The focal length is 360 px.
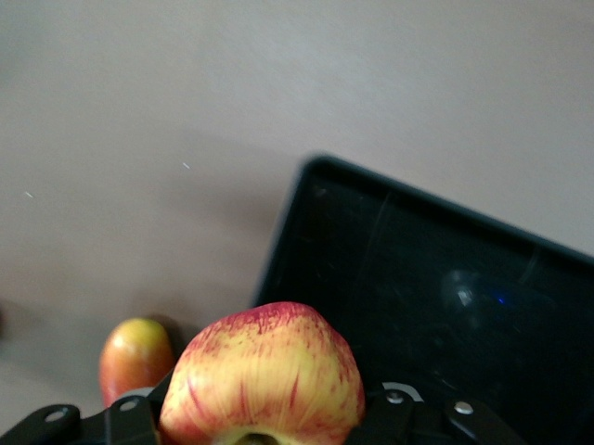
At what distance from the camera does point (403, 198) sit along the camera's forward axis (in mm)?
300

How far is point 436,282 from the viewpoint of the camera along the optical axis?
316 millimetres

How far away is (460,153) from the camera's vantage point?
290 mm

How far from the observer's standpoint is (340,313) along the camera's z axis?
327 mm

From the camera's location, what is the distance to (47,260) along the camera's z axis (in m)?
0.328

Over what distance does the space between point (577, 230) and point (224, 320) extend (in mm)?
313

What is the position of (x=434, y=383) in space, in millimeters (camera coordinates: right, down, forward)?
(128, 149, 340)

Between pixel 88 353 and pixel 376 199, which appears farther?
pixel 88 353

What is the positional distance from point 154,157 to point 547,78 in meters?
0.318

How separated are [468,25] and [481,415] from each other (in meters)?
0.274

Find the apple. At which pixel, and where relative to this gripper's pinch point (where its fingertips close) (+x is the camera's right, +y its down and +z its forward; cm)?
(264, 376), offset (0.0, -1.7, -5.7)

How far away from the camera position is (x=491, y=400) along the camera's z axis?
0.342m

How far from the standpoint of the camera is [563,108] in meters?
0.278

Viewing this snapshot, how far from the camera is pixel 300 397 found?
0.347 feet

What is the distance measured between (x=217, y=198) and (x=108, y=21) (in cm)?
16.0

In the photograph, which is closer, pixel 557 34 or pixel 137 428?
pixel 137 428

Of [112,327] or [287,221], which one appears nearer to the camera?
[287,221]

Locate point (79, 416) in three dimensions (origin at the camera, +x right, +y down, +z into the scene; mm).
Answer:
(-65, 56, 106)
